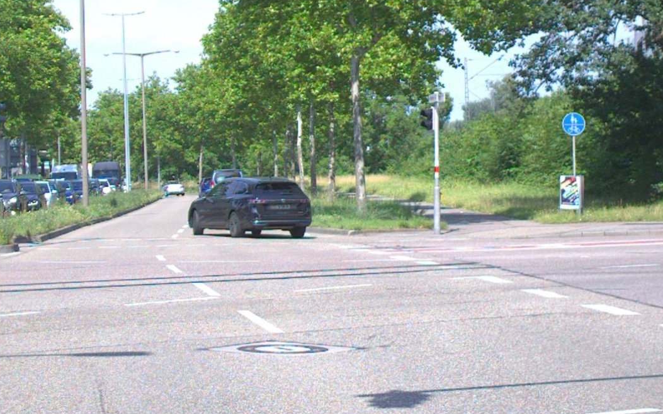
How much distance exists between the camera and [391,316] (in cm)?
2054

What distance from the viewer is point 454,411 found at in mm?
12817

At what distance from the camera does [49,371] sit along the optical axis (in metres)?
15.3

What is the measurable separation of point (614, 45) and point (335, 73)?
47.4 ft

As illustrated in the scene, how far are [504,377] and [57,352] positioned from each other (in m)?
3.88

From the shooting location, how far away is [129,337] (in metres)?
18.3

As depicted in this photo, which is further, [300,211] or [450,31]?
[450,31]

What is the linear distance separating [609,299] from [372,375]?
905 centimetres

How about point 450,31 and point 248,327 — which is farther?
point 450,31

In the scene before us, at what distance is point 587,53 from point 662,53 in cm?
561

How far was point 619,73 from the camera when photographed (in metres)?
70.2

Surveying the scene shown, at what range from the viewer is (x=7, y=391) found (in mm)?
13851

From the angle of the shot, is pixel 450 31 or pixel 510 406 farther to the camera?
pixel 450 31

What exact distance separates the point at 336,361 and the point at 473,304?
670 cm

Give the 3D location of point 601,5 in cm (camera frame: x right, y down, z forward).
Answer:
(826, -613, 6631)

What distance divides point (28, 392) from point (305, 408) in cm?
198

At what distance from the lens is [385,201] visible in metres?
59.7

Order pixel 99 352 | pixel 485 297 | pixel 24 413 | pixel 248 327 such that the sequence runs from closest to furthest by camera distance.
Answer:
1. pixel 24 413
2. pixel 99 352
3. pixel 248 327
4. pixel 485 297

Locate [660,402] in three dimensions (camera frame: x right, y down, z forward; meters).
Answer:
(2.02, 1.20, 13.35)

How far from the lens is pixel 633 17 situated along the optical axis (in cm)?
6405

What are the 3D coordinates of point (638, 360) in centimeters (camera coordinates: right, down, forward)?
(228, 113, 1619)

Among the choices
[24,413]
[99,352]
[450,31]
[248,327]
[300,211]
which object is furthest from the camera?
[450,31]

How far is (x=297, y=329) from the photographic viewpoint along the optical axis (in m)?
18.9
